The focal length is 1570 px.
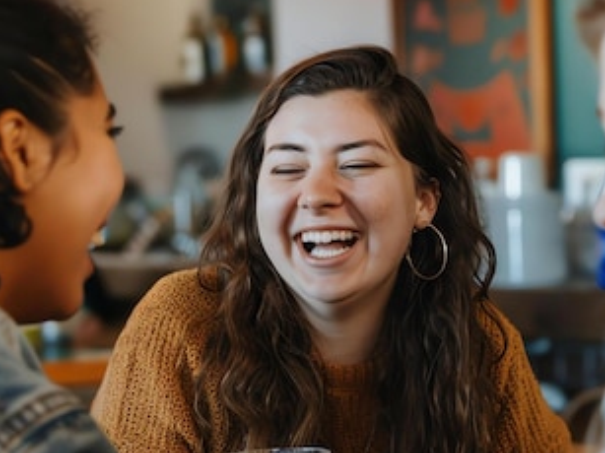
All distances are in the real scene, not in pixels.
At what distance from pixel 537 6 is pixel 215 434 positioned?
2889mm

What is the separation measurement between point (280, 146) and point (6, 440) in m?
1.13

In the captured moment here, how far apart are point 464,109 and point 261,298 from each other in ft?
9.25

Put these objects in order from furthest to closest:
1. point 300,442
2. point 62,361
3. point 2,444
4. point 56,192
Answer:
point 62,361 → point 300,442 → point 56,192 → point 2,444

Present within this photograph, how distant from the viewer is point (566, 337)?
13.9 feet

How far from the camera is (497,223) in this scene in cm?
451

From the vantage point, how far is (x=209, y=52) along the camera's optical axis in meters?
6.72

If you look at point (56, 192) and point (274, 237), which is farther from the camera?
point (274, 237)

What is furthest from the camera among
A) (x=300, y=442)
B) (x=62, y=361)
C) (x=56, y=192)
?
(x=62, y=361)

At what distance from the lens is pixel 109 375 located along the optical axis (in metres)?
2.19

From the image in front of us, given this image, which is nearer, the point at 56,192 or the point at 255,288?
the point at 56,192

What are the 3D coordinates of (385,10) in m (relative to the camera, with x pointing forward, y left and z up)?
(5.31, -0.28, 0.72)

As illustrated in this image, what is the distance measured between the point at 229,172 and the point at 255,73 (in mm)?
4116

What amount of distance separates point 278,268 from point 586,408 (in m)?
2.33

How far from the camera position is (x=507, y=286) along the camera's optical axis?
437 centimetres

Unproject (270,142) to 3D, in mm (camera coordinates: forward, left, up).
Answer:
(2213, 44, 117)

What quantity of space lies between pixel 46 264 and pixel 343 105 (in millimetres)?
869

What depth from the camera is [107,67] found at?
6.98 metres

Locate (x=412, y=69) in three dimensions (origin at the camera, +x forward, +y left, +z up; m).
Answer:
(5.09, -0.36, 0.50)

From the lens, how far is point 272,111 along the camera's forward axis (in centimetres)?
224

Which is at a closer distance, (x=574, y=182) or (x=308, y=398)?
(x=308, y=398)

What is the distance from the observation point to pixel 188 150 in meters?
6.89

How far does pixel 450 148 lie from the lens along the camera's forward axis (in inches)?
91.5
